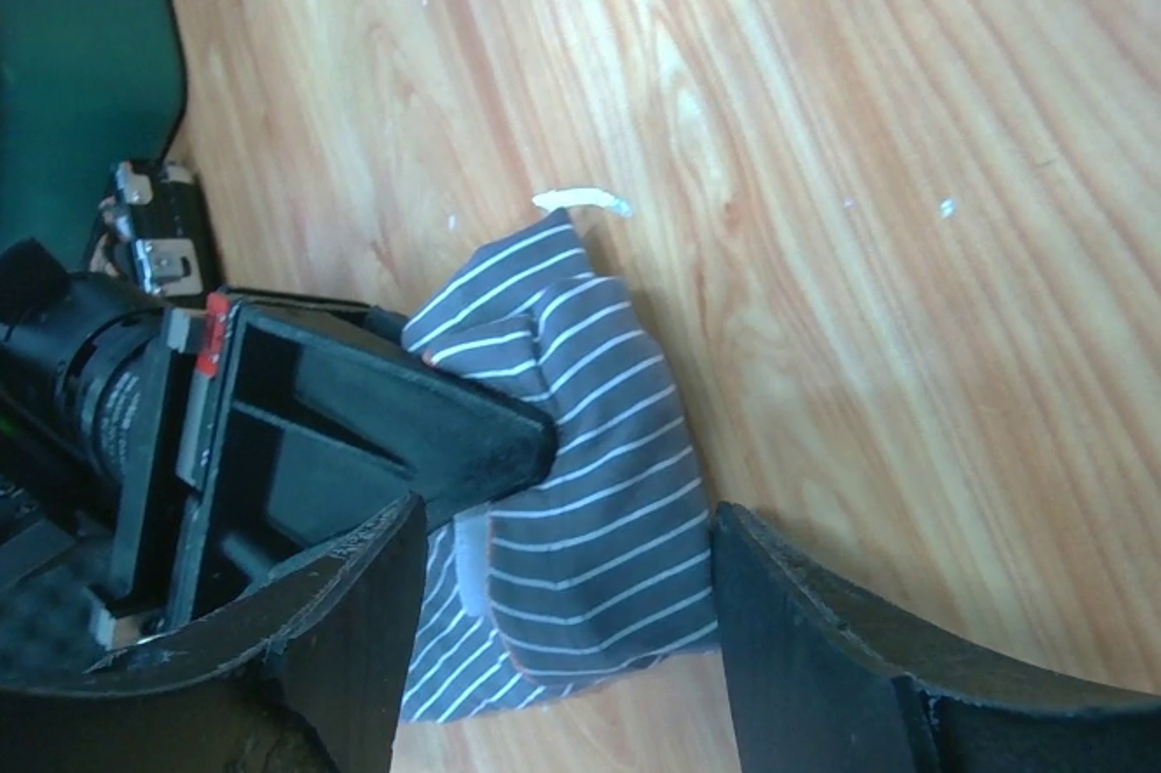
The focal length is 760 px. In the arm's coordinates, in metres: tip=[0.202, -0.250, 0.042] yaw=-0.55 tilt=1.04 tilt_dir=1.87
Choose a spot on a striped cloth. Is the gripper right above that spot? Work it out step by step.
Striped cloth: at (566, 571)
Going straight down, the gripper lands at: (593, 507)
Offset right in the image ≈ -0.001 m
Offset up in the image ≈ -0.014 m
Image right, in the arm's axes = (cos(yaw), sin(yaw)) = (cos(-0.55), sin(-0.55)) = (0.853, -0.523)
Image up, in the arm's axes = (-sin(yaw), cos(yaw)) = (0.523, 0.853)
Move = offset right × image right + offset up × image up = -0.001 × (0.853, -0.523) + (-0.014) × (0.523, 0.853) = (-0.008, -0.011) m
Target = tip + move = (0.202, -0.250) + (-0.008, -0.011) = (0.194, -0.261) m
Distance to move = √((-0.008)² + (-0.011)²) = 0.014 m
Lined up (within 0.02 m)? 0.014 < 0.02, so yes
